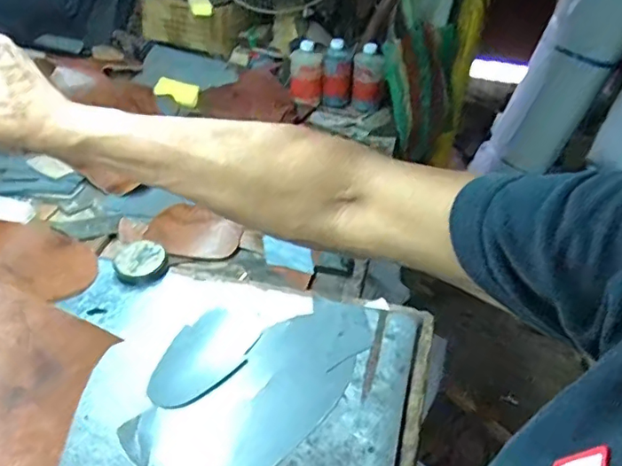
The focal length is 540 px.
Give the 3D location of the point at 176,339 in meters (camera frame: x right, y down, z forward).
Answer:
(-0.185, 0.147, 0.747)

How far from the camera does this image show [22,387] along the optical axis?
411 millimetres

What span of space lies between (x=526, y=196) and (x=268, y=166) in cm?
17.6

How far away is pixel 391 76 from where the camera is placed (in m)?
1.25

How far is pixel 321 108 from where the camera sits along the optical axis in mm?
1320

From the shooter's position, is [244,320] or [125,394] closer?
[125,394]

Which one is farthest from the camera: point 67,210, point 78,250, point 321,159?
point 67,210

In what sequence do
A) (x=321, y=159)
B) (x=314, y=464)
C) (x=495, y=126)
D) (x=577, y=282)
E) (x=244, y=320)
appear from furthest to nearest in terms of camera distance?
(x=495, y=126), (x=244, y=320), (x=314, y=464), (x=321, y=159), (x=577, y=282)

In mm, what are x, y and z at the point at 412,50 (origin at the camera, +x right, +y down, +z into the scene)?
(233, -423, 1255)

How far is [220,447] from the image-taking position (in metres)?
0.62

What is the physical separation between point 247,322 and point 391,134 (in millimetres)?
701

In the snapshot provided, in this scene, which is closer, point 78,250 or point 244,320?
point 244,320

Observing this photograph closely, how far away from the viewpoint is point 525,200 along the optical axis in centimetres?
27.8

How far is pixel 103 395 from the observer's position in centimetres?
67.5

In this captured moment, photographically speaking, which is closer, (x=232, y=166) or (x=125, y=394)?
(x=232, y=166)

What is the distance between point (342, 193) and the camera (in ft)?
1.22

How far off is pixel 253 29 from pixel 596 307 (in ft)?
4.38

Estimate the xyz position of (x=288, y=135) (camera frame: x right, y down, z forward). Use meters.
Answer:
(-0.016, -0.071, 0.392)

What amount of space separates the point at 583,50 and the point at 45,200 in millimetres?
1964

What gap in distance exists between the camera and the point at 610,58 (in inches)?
85.79

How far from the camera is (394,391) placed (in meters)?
0.67

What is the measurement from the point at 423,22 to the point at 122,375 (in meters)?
0.98
